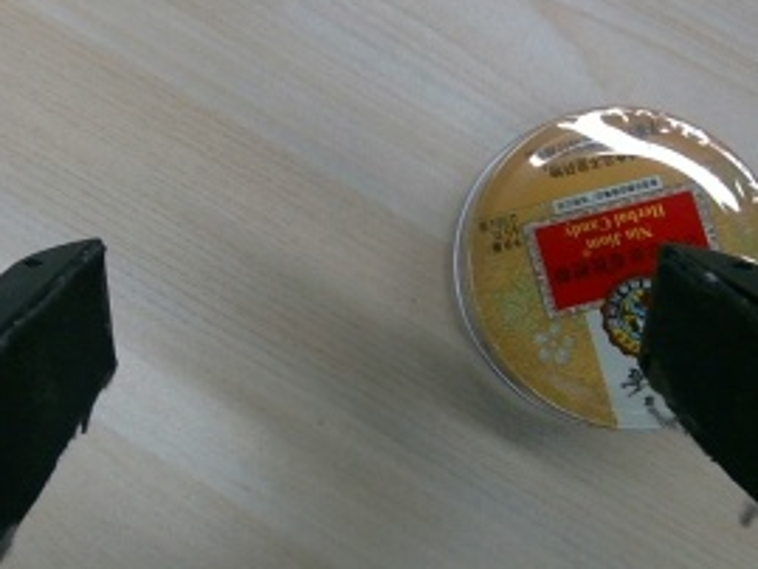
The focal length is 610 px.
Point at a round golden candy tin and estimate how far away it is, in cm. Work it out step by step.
Pixel: (615, 184)
Opposite edges: (510, 385), (704, 133)
Apparent span = √((704 − 510)² + (385 − 133)²) = 318 px
Actual span ≈ 7.0 cm
Distance from the camera = focal length × actual span / apparent span = 610 × 7.0 / 318 = 13.4 cm
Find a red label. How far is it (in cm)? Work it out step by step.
Pixel: (598, 249)
Opposite edges: (544, 269), (703, 230)
Apparent span = √((703 − 544)² + (269 − 230)²) = 164 px
Actual span ≈ 3.6 cm
Distance from the camera = focal length × actual span / apparent span = 610 × 3.6 / 164 = 13.4 cm
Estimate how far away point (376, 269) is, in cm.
15.3
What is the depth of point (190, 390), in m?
0.149
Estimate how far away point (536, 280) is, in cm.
13.0
